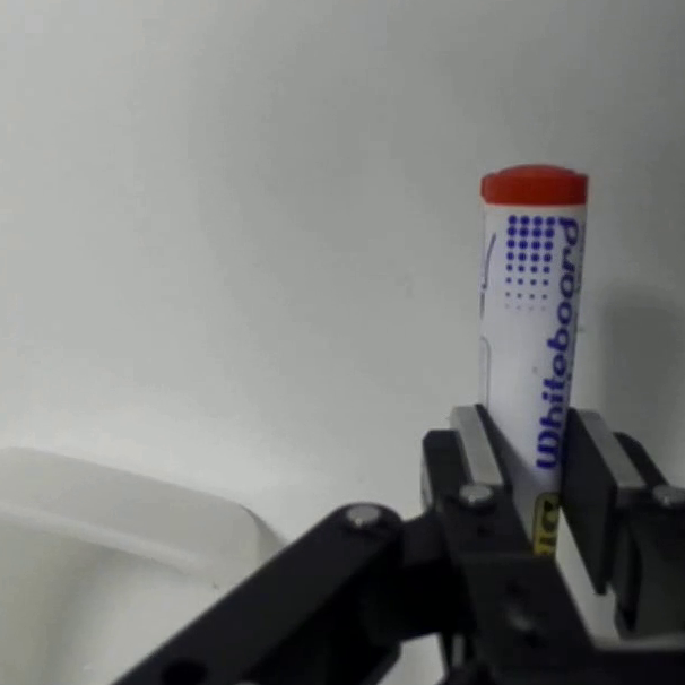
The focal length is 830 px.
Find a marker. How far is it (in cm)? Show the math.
Location: (531, 334)
Edges: (480, 358), (573, 360)
Size in the image = sqrt((573 - 480)^2 + (360 - 358)^2) = 93 px
Physical size: about 1.8 cm
Distance from the camera = focal length * physical size / size in the image = 830 * 1.8 / 93 = 16.1 cm
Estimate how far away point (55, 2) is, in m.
0.197
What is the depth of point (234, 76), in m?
0.203
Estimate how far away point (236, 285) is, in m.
0.220
